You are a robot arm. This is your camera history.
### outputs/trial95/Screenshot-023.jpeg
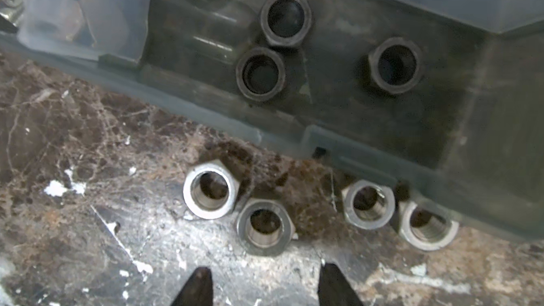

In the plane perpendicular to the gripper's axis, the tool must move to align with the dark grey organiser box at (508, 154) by 8 cm to the right and 4 cm up.
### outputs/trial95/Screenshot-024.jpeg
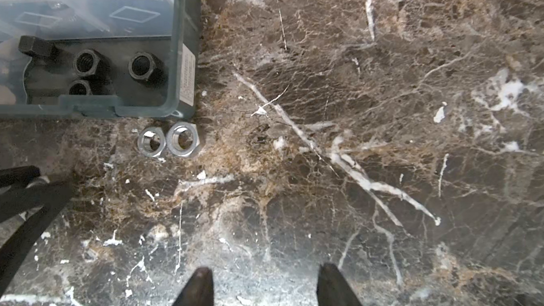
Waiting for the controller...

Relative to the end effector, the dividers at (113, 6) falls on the left.
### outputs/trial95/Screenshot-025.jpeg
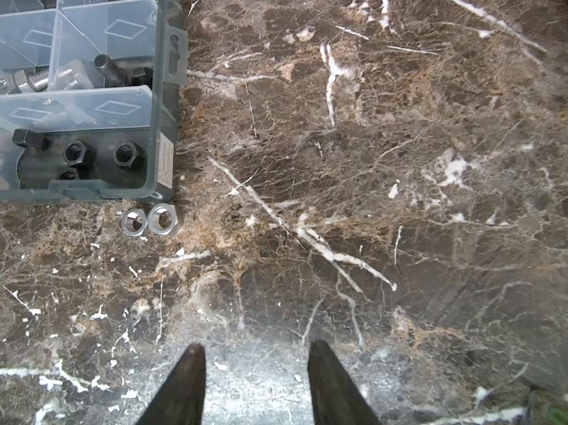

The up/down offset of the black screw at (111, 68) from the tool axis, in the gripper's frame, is 8 cm up.
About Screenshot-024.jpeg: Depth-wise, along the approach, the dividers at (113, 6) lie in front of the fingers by 13 cm.
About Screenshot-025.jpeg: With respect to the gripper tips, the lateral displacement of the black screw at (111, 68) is 11 cm to the left.
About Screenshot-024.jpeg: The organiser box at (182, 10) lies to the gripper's left.
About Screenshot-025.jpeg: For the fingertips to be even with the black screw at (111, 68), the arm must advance 18 cm.
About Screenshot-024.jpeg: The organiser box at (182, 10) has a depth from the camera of 17 cm.
